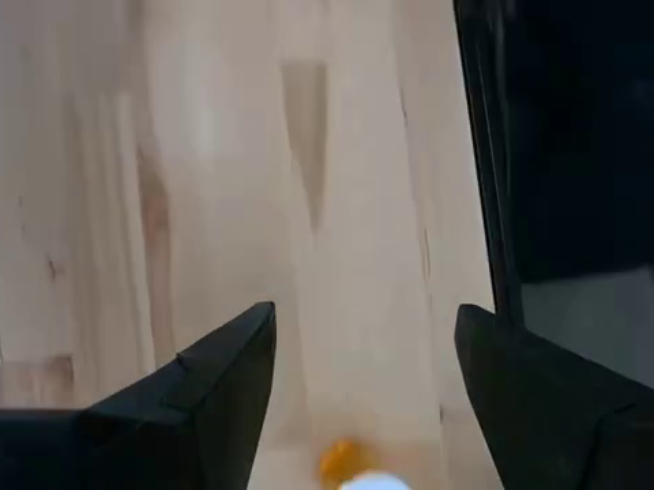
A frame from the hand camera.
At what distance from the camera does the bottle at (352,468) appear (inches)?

The bottle at (352,468) sits about 10.9in away.

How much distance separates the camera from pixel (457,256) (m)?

About 0.318m.

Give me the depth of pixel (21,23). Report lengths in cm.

About 27.7cm from the camera.

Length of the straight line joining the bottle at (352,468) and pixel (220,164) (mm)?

The distance is about 213mm.

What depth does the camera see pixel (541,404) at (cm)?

7.0cm, roughly.

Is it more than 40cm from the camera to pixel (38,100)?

Nope

